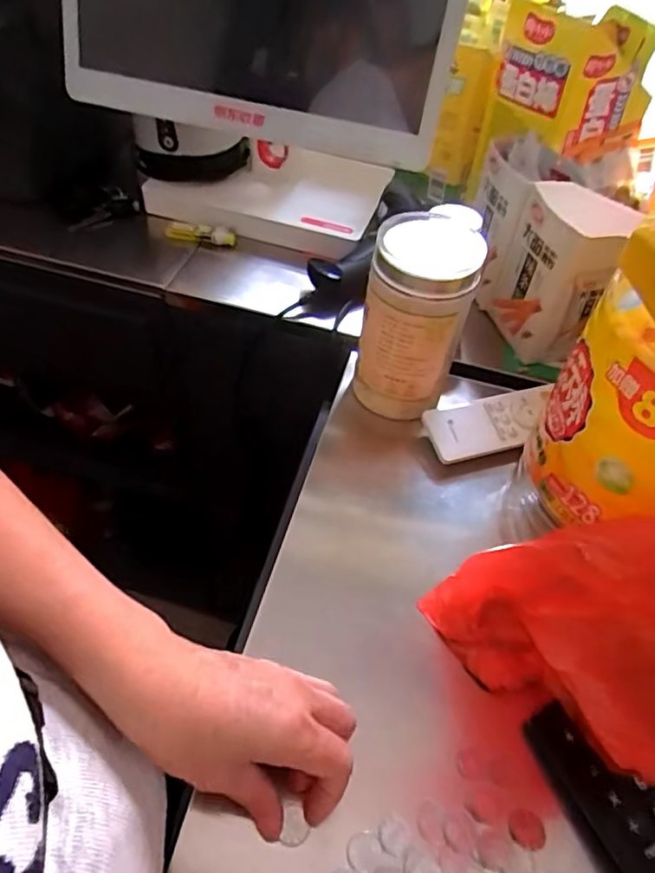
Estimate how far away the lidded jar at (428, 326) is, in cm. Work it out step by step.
Opposite edges: (441, 205), (391, 419)
Physical size ≈ 16.8 cm
Size in the image = √((441 - 391)² + (419 - 205)²) = 220 px
Focal length ≈ 590 px
Depth = focal length · physical size / size in the image = 590 · 16.8 / 220 = 45.1 cm
